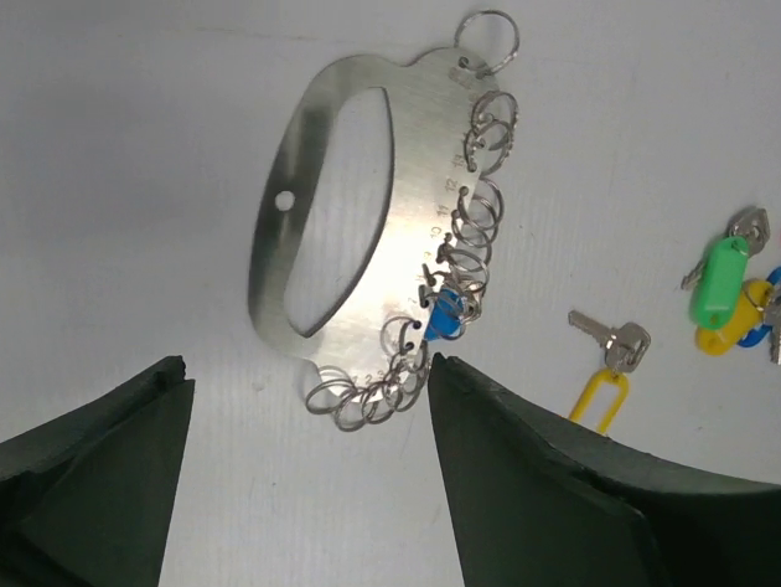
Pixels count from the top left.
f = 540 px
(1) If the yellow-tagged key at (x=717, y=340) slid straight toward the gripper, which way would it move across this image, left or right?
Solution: left
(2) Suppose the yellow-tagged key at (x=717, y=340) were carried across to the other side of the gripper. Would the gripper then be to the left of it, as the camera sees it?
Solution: no
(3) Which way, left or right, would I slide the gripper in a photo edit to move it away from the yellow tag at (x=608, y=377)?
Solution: left
